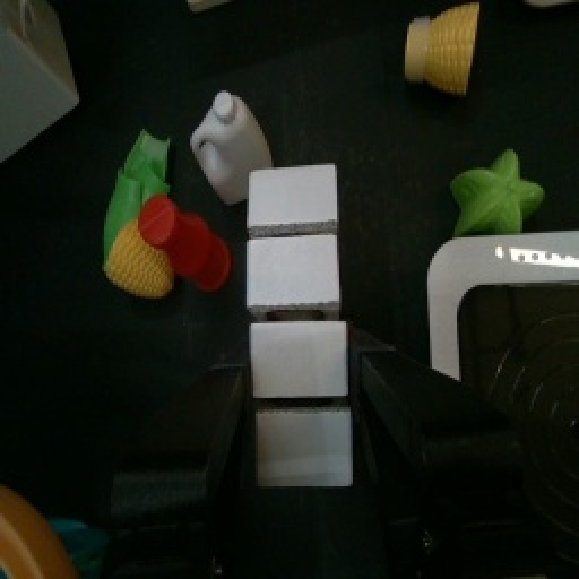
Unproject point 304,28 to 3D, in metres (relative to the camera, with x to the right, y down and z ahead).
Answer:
(0.010, -0.142, 0.253)

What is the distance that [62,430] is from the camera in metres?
0.249

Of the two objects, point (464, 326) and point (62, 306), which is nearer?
point (464, 326)

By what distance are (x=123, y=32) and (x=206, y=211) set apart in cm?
13.8

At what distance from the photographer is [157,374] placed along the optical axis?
0.242 meters

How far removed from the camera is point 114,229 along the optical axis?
22.8 centimetres

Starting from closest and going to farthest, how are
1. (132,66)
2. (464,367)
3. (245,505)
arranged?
1. (464,367)
2. (245,505)
3. (132,66)

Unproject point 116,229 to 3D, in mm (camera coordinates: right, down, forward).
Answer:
(-112, -30, 227)

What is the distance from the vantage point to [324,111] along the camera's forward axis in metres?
0.243

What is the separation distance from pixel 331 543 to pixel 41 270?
0.254 m

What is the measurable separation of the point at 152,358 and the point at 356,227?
0.153m

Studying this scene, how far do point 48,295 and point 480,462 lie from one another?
0.961 feet

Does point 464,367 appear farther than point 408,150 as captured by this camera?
No

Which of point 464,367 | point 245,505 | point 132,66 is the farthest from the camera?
point 132,66

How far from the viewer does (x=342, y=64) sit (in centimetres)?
24.5

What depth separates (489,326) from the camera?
0.180 meters

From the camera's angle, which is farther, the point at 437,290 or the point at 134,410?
the point at 134,410

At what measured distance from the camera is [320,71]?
247mm

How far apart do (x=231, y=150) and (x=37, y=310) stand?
0.184 meters

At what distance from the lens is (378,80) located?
0.239 metres

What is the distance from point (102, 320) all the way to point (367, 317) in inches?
7.31

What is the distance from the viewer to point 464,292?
18.3cm

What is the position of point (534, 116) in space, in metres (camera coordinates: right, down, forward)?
(0.153, -0.083, 0.220)
